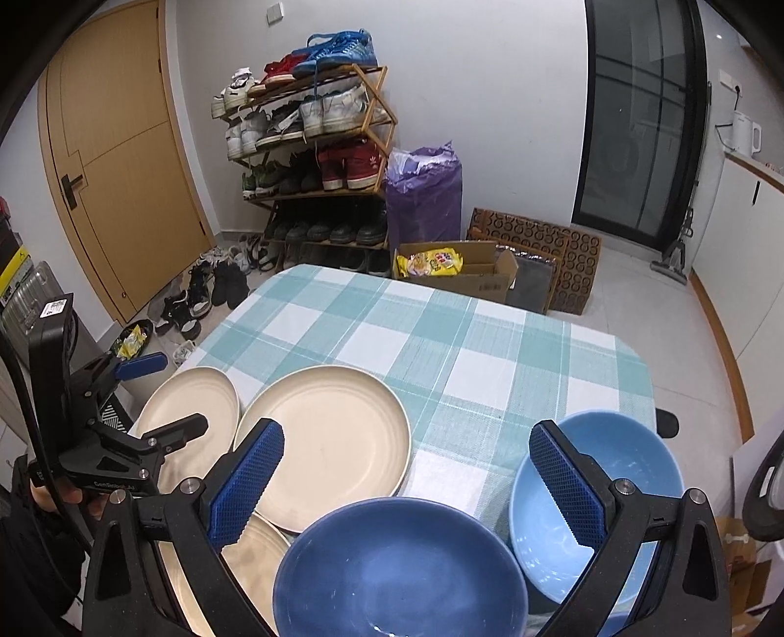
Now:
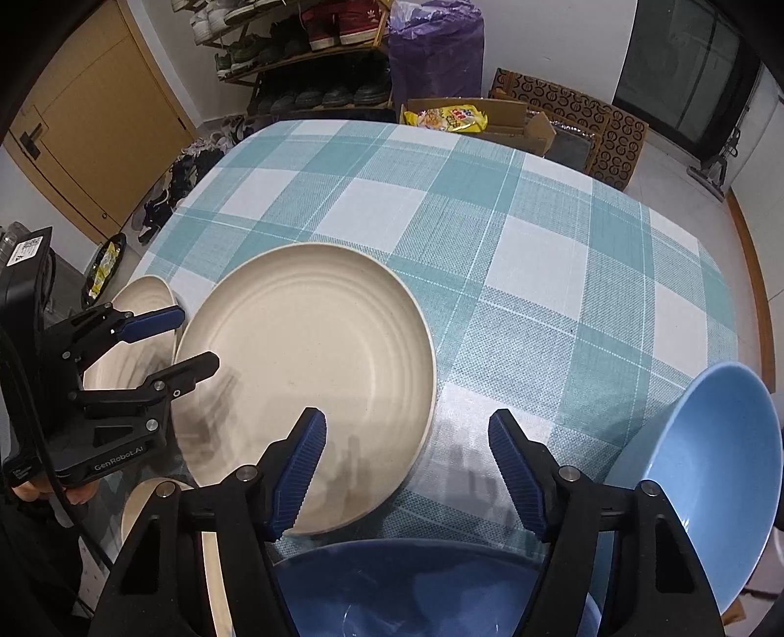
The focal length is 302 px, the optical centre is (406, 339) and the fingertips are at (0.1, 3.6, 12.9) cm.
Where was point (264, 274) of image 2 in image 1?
[302, 383]
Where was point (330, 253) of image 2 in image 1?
[347, 372]
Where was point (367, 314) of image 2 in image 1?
[370, 410]
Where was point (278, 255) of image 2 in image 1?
[312, 372]
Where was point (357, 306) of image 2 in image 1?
[363, 405]
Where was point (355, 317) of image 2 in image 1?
[363, 411]
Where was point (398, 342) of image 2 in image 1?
[389, 426]
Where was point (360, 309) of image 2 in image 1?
[365, 407]
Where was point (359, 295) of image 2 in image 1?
[364, 399]
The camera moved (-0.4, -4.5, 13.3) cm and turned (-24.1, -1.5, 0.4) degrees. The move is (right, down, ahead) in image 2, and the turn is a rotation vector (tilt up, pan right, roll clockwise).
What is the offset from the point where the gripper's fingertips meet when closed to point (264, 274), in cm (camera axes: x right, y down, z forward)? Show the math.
Same point in image 1: (302, 383)
Lens distortion: too large to triangulate
Estimated depth: about 21.1 cm
Right of the camera: about -10.9 cm
Down from the camera: about -5.0 cm
From the fingertips = (right, down, depth) - fingertips = (-10.9, -5.0, 21.1) - (0.1, 3.6, 12.9) = (-11.0, -8.6, 8.2) cm
If I closed now, would that point be between the fingertips? no
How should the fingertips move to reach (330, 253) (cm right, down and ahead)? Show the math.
Same point in image 1: (347, 372)
Lens distortion: too large to triangulate
Estimated depth: about 20.3 cm
Right of the camera: about -5.4 cm
Down from the camera: about -6.1 cm
From the fingertips = (right, down, depth) - fingertips = (-5.4, -6.1, 20.3) - (0.1, 3.6, 12.9) = (-5.5, -9.7, 7.4) cm
If I closed now, would that point be between the fingertips? no
